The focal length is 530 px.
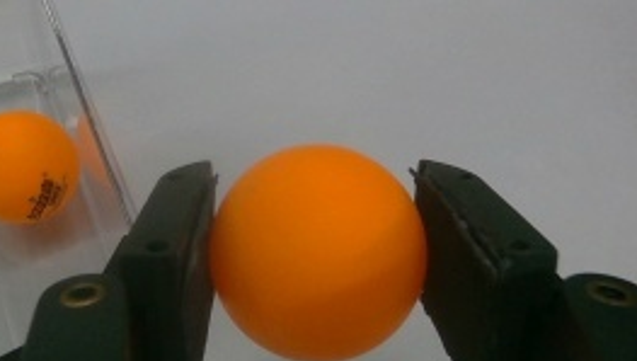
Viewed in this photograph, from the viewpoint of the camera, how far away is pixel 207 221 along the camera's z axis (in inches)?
3.59

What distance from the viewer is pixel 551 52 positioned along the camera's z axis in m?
0.330

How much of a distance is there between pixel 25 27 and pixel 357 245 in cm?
23.3

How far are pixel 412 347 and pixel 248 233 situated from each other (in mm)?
148

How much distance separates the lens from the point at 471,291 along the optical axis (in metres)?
0.078

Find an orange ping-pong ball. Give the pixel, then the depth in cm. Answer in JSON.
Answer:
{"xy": [316, 282], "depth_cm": 8.0}

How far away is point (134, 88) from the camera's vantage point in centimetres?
24.0

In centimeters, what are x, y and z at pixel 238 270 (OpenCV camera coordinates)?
(-1.3, 1.4, 8.4)

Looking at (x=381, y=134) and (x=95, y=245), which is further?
(x=381, y=134)

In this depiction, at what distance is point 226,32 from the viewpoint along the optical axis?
0.272 metres

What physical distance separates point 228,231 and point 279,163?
0.56 inches

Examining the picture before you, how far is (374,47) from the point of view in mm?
294

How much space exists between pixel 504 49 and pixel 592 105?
2.26 inches

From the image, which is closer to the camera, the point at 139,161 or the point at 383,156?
the point at 139,161

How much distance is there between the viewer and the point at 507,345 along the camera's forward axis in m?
0.076

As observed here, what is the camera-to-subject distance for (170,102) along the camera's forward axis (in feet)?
0.791

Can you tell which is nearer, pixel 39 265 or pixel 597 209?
pixel 39 265

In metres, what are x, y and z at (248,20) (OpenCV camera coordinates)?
(-0.038, -0.086, 0.280)
